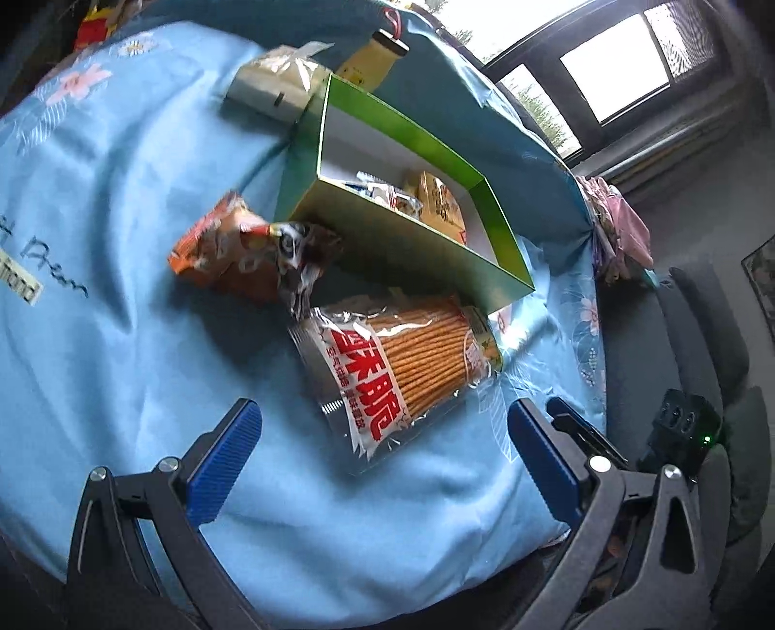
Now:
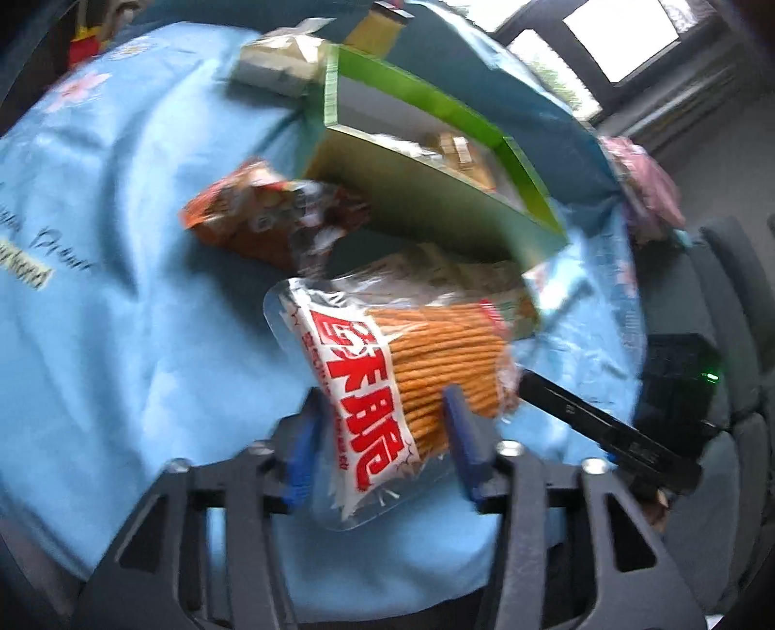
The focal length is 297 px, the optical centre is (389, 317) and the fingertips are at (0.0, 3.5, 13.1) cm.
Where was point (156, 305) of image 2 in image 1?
[145, 335]
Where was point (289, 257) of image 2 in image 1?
[278, 296]
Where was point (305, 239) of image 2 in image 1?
[289, 278]
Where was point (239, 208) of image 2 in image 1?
[226, 251]
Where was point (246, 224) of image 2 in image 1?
[233, 265]
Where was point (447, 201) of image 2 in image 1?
[420, 248]
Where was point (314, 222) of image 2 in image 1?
[298, 262]
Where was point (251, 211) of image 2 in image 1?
[238, 253]
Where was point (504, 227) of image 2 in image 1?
[472, 273]
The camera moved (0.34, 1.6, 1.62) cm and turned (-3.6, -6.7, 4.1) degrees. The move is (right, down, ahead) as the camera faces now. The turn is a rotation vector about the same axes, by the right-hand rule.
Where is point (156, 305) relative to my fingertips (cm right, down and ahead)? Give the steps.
Same point in image 1: (145, 335)
Lens distortion: too large to triangulate
Depth by eye ≈ 11.2 cm
Right of the camera ≈ -11.3 cm
Down from the camera ≈ -0.6 cm
From the fingertips = (right, down, depth) − fingertips = (-11.3, -0.6, 11.2) − (0.0, 3.5, 13.1) = (-11.3, -4.1, -1.9) cm
If I closed now, would that point be between the fingertips? no
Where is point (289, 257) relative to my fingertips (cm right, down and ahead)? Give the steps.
Same point in image 1: (278, 296)
Lens distortion: too large to triangulate
Depth by eye ≈ 15.5 cm
Right of the camera ≈ -5.5 cm
Down from the camera ≈ -3.3 cm
From the fingertips = (right, down, depth) − fingertips = (-5.5, -3.3, 15.5) − (0.0, 3.5, 13.1) = (-5.5, -6.8, 2.4) cm
If I closed now, would that point be between the fingertips? no
